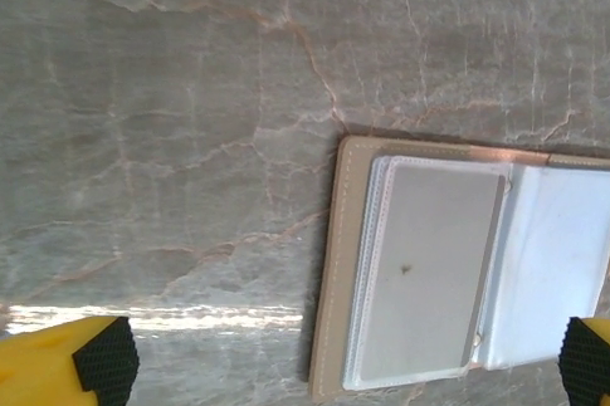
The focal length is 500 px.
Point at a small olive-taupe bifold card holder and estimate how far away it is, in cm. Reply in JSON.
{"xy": [468, 250], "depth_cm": 20.2}
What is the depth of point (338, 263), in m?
0.184
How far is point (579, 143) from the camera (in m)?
0.232
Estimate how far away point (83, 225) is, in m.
0.152
